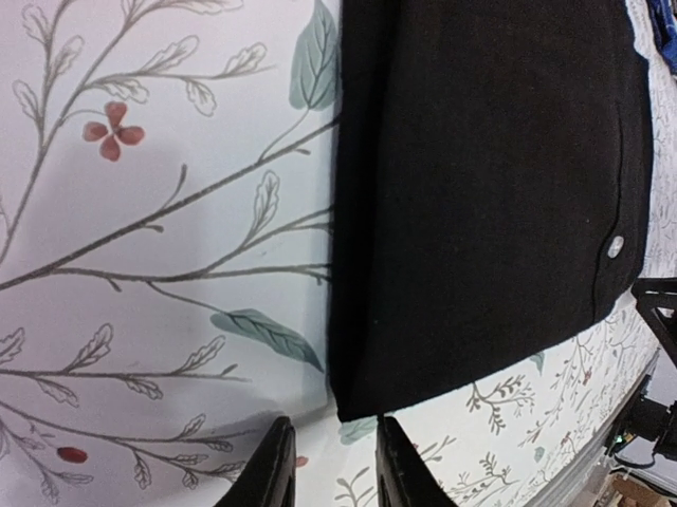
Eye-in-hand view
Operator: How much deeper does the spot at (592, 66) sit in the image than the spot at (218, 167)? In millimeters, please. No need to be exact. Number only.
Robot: 62
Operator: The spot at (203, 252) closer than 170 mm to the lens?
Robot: Yes
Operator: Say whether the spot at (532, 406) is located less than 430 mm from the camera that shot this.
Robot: Yes
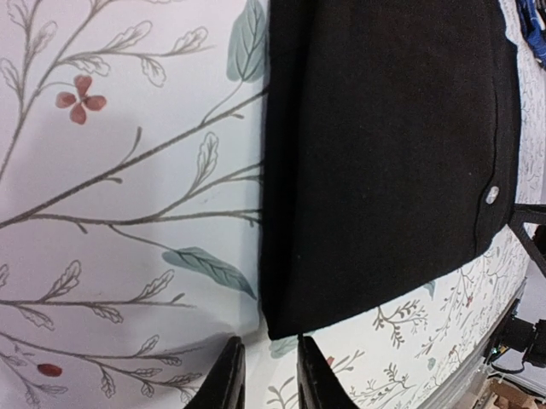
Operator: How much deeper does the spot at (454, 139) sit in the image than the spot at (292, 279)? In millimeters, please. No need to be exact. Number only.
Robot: 37
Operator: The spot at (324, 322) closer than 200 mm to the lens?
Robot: Yes
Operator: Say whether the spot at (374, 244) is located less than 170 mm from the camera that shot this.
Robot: Yes
